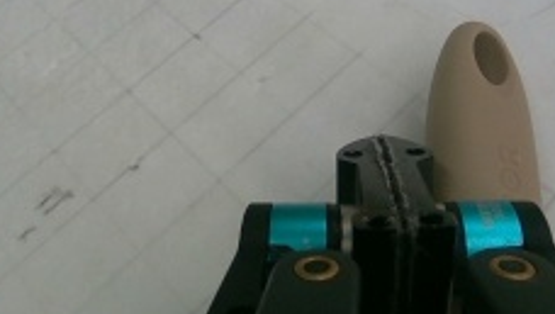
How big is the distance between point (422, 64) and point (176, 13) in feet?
0.233

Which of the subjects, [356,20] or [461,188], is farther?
[356,20]

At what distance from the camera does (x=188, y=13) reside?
0.502 ft

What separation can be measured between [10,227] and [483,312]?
11.4cm

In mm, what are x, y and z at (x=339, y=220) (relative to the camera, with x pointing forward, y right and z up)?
(76, 9, -9)

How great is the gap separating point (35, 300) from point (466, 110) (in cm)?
10.1

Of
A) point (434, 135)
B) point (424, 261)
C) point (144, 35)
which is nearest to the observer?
point (424, 261)

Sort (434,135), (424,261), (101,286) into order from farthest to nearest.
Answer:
1. (101,286)
2. (434,135)
3. (424,261)

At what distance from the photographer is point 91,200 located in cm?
13.1

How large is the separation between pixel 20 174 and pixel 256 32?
0.231 feet

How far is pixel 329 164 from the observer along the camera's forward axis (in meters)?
0.123

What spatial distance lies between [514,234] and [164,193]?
3.26 inches

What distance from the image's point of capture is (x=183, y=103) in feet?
0.457

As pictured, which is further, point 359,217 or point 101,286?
point 101,286

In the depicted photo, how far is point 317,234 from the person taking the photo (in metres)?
0.075

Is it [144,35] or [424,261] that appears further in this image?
[144,35]

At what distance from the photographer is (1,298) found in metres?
0.125

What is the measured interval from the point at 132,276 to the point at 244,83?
54 mm

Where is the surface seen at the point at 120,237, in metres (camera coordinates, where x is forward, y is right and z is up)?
(0.125, -0.036, -0.019)

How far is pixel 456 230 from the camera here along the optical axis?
0.227 ft

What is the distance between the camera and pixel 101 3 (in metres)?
0.162

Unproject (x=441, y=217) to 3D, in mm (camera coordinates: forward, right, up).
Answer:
(70, 23, -8)

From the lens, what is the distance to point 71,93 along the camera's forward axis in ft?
0.485
